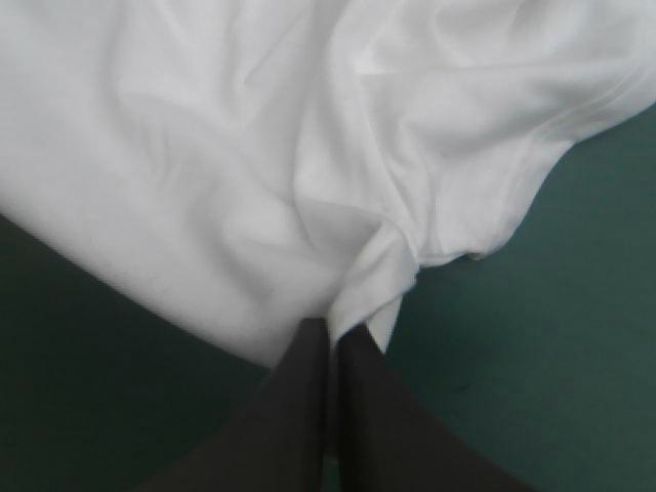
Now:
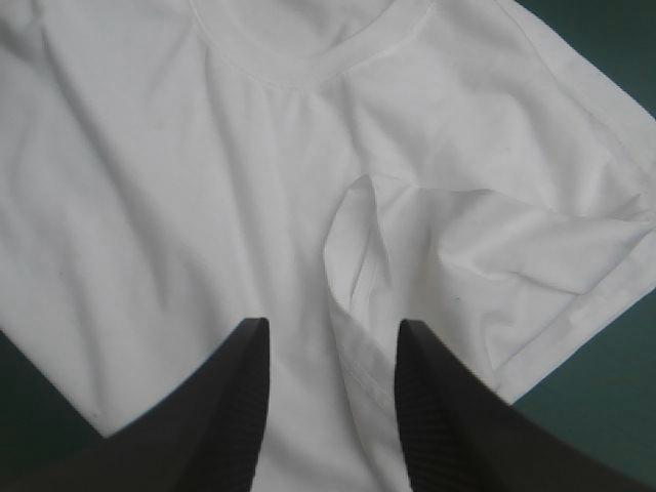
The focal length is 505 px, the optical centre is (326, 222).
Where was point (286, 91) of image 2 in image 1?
out of view
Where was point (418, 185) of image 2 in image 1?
out of view
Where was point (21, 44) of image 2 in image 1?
out of view
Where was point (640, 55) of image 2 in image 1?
out of view
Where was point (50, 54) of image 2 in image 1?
out of view
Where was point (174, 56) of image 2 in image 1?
out of view
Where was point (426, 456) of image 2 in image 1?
on the gripper
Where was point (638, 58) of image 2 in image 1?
out of view
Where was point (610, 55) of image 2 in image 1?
out of view
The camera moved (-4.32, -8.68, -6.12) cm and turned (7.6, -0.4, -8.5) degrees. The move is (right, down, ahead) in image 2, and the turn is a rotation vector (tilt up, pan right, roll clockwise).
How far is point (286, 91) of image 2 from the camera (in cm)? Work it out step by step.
Match in image 1: out of view, so can't triangulate
Depth by eye ≈ 30.7 cm
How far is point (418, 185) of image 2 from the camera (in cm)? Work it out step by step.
Match in image 1: out of view, so can't triangulate
Depth by eye ≈ 28.7 cm
